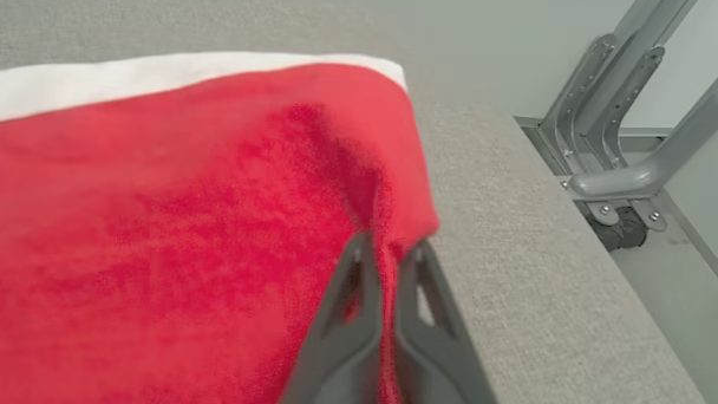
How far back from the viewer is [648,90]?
0.872 m

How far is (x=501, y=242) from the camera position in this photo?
0.824 ft

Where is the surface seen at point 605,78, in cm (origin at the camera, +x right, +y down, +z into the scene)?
(35.1, -17.7, 81.0)

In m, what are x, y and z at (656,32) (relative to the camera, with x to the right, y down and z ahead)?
(0.413, -0.237, 0.784)

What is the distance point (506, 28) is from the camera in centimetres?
75.2

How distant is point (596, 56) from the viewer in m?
0.790

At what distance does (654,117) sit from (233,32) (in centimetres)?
82.6

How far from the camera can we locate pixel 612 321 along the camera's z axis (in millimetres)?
242

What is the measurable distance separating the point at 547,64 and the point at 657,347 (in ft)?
2.104

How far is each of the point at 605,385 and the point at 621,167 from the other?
68.8cm

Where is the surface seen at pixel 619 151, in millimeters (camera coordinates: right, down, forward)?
(382, -75, 831)

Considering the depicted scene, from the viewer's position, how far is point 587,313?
24.0 centimetres

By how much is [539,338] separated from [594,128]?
67.8 cm

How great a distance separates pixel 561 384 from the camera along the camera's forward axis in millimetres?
209

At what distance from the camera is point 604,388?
21.4 centimetres

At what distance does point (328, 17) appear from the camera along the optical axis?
13.74 inches
